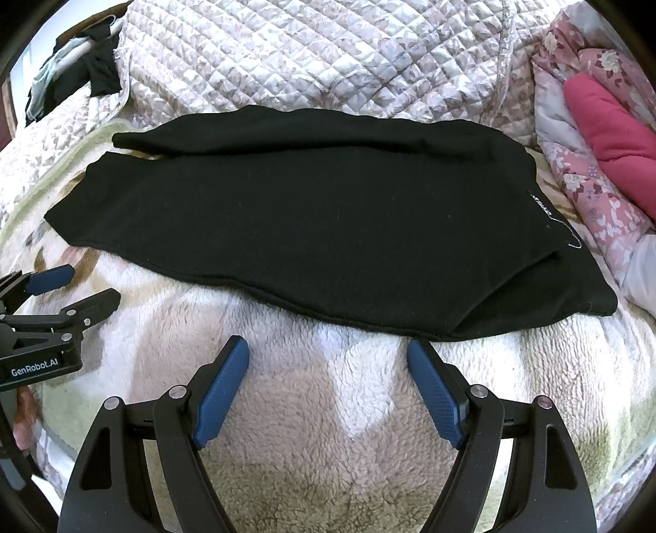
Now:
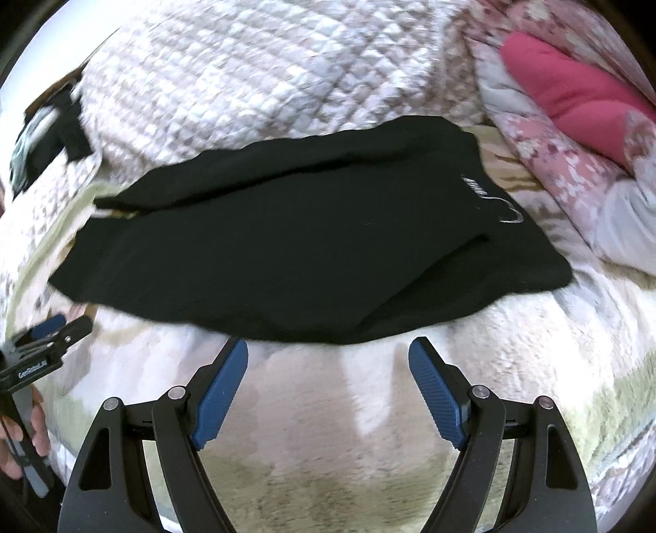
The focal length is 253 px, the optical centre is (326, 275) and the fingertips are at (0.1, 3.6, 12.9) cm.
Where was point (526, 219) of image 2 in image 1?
[583, 247]
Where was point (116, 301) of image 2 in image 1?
[125, 251]
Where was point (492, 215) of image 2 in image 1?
[560, 236]
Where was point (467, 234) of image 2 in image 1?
[545, 249]
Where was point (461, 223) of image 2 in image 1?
[536, 237]
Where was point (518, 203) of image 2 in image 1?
[575, 230]
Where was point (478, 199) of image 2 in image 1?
[547, 218]
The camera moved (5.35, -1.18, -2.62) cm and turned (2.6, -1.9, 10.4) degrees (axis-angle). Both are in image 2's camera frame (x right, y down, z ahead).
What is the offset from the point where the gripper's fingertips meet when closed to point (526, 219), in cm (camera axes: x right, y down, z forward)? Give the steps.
Match in image 1: (583, 247)
Lens distortion: too large to triangulate
Depth by eye ≈ 13.7 cm
Right of the camera ≈ 14.4 cm
Down from the camera ≈ -4.0 cm
Offset = (right, down, depth) - fingertips = (14.4, -4.0, 13.7) - (0.1, 3.6, 12.9) = (14.3, -7.6, 0.8) cm
Between the fingers? no
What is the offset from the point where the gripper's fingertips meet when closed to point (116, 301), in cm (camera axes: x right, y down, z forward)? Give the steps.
Match in image 1: (125, 251)
Lens distortion: too large to triangulate
Depth by eye ≈ 18.2 cm
Right of the camera ≈ -20.5 cm
Down from the camera ≈ 2.5 cm
Offset = (right, down, depth) - fingertips = (-20.5, 2.5, 18.2) - (0.1, 3.6, 12.9) = (-20.6, -1.1, 5.3) cm
Between the fingers? no
